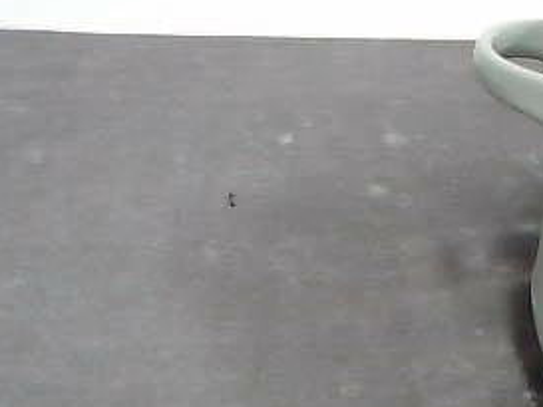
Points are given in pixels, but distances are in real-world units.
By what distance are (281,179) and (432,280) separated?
12.9cm

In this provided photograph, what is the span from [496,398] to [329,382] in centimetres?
6.3

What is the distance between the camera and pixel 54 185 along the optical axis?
495 millimetres

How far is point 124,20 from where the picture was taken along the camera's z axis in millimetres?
742

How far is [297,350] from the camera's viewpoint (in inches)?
14.08

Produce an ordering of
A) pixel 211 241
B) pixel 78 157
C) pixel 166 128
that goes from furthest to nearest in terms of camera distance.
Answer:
1. pixel 166 128
2. pixel 78 157
3. pixel 211 241

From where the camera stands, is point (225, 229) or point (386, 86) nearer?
point (225, 229)

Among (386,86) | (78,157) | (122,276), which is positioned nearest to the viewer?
(122,276)

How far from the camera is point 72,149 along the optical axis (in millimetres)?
537

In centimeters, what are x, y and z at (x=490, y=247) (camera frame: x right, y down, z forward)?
(10.6, 2.1, 43.2)

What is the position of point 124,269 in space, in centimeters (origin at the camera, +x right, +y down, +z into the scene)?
(-6.6, 3.0, 41.7)

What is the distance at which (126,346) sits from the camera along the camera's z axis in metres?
0.36

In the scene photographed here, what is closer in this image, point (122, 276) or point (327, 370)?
point (327, 370)

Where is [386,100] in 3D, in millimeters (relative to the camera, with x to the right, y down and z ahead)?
(78, -70, 618)

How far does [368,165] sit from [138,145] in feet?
0.44

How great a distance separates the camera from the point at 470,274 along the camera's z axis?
40.8cm

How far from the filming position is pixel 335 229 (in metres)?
0.45

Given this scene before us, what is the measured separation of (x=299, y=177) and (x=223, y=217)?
0.205ft

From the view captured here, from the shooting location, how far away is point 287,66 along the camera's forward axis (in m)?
0.68

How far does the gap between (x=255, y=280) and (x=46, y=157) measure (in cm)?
17.9

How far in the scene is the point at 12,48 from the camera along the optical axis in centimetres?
70.6

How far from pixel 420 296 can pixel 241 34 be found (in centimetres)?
40.5

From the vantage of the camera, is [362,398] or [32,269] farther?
[32,269]
